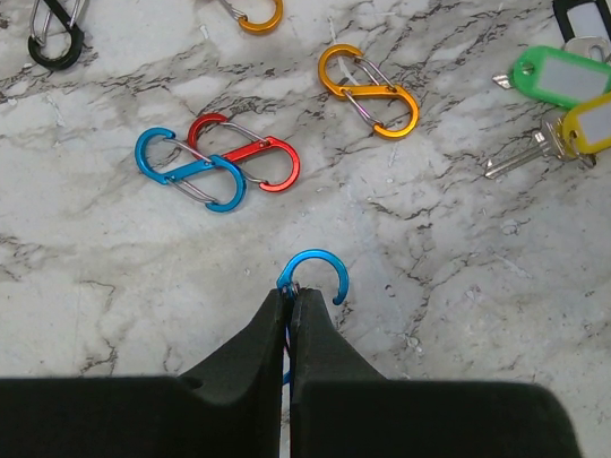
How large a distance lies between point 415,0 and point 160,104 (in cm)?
12.4

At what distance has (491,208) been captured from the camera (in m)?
0.20

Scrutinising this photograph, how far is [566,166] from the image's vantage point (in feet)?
0.65

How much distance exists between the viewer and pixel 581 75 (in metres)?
0.19

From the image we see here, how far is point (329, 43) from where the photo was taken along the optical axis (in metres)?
0.20

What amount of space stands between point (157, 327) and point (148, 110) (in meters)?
0.10

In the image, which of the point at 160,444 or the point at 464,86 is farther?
the point at 464,86

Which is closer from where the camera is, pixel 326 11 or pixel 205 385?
pixel 205 385

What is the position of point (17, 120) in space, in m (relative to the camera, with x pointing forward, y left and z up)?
(0.197, 0.126, 0.048)

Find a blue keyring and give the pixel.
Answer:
(313,270)

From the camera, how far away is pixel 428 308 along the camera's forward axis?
0.629 ft

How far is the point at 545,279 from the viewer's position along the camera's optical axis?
193 millimetres

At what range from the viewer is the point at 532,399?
0.03 meters

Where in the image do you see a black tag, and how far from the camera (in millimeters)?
(581, 13), 200 millimeters

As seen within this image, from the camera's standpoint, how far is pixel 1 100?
198 mm

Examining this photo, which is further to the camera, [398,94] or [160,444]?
[398,94]

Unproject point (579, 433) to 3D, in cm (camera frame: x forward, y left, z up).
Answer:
(18.8, -12.1, -9.0)

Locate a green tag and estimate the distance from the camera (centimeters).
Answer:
(566,77), 19.5 centimeters

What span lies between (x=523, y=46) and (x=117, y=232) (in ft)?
0.66
